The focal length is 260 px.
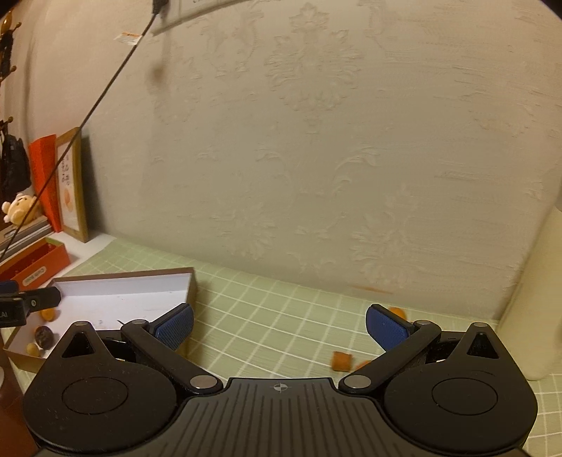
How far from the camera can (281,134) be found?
0.365 m

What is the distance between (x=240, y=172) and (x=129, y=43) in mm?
345

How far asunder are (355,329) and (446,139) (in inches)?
11.18

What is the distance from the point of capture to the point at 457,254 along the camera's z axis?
0.320 meters

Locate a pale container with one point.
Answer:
(537, 299)

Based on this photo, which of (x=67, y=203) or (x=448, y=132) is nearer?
(x=448, y=132)

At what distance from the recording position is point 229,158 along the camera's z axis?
419mm

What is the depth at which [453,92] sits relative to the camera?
237 millimetres

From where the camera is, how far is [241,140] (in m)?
0.396

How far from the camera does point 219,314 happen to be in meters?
0.383

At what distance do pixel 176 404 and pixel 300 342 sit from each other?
299 mm

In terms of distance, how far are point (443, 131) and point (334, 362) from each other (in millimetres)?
315

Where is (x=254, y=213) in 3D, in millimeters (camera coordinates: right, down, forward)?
(-40, -49, 444)

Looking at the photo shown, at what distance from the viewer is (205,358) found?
0.305 metres

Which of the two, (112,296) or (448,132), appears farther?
(112,296)

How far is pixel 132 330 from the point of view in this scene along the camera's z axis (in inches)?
3.14

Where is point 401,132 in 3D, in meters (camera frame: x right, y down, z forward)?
(0.159, -0.142, 0.293)
